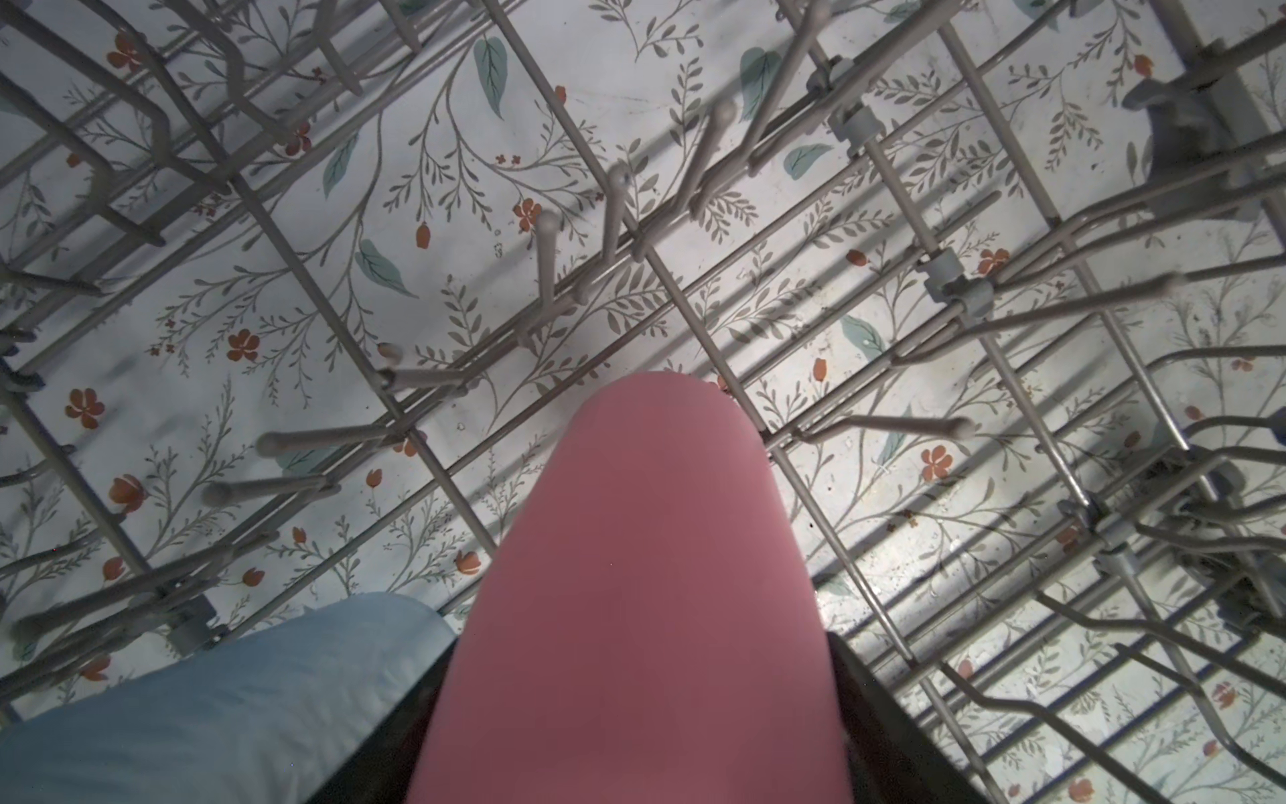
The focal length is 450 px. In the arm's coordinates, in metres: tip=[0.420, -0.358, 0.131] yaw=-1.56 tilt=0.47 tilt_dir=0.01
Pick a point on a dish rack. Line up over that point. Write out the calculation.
Dish rack: pixel (1127, 523)
Going straight down, the gripper lands at: (637, 523)
Offset right in the image ≈ 0.182 m
Offset up in the image ≈ 0.009 m
Image right, in the arm's axes = (cos(yaw), sin(yaw)) = (cos(-1.56), sin(-1.56)) = (0.011, -1.000)
Image up, in the arm's axes = (-sin(yaw), cos(yaw)) = (1.000, 0.011)
Move = offset right × image right + offset up × image up = 0.182 × (0.011, -1.000) + 0.009 × (1.000, 0.011) = (0.011, -0.182) m
Target = tip + move = (0.420, -0.358) + (0.011, -0.182) = (0.431, -0.540) m
Length of the move = √(0.011² + (-0.182)²) = 0.182 m
Lined up before moving (within 0.02 m)? 0.182 ≥ 0.02, so no
